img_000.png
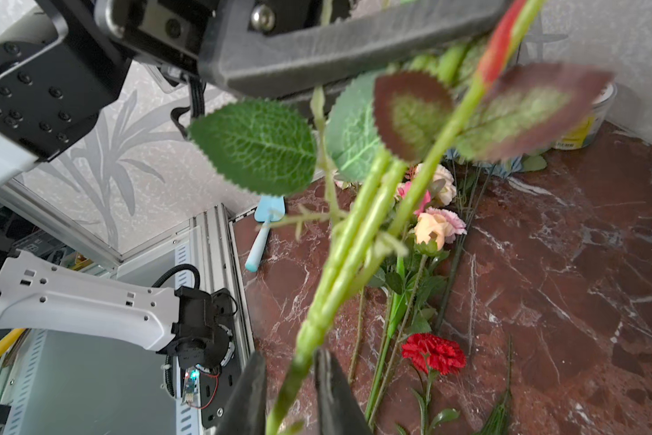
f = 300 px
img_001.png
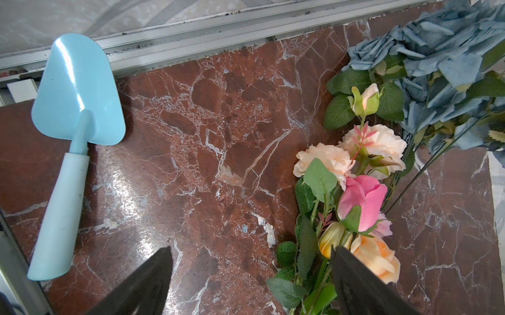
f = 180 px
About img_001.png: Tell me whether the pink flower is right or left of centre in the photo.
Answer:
right
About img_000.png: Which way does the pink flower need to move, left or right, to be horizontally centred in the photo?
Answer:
left
